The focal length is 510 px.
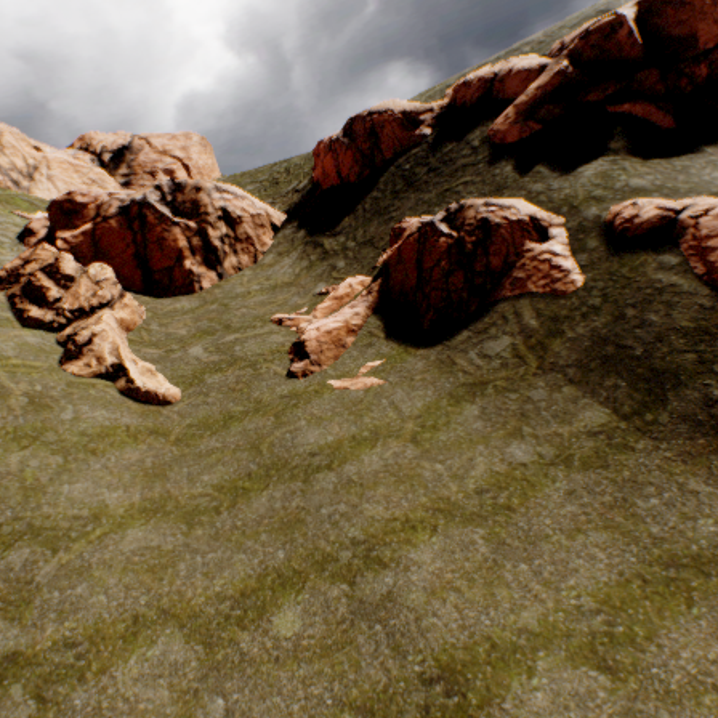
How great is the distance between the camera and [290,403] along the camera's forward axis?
1590 cm

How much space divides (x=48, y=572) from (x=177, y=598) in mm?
3103

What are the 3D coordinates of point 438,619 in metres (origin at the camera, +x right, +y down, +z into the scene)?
(1.35, 4.61, 9.36)

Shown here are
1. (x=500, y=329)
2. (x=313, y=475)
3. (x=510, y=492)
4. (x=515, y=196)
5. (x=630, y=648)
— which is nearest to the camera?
(x=630, y=648)

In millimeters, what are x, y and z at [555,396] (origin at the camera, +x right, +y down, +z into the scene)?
(4905, 952, 13746)

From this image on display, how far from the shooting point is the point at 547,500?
11389 mm

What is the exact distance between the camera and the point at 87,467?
44.2ft

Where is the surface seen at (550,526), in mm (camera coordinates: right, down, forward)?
(3778, 3366, 10876)

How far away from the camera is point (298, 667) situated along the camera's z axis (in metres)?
9.07

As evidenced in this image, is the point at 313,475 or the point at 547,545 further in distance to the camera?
the point at 313,475

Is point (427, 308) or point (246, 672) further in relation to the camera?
point (427, 308)

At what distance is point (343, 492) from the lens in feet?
40.6

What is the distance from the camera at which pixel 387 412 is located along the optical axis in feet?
48.8

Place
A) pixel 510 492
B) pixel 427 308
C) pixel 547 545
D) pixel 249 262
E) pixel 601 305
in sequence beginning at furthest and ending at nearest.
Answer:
pixel 249 262 → pixel 427 308 → pixel 601 305 → pixel 510 492 → pixel 547 545

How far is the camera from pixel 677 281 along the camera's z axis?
1437 cm

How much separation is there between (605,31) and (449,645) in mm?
22839

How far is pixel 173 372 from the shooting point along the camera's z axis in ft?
59.9

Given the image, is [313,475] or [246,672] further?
[313,475]

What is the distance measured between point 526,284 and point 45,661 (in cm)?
1565

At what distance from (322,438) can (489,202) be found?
10072 mm

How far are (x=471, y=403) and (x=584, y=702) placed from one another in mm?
7392

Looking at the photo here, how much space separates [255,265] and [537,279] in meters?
15.8

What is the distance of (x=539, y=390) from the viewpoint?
46.2 feet
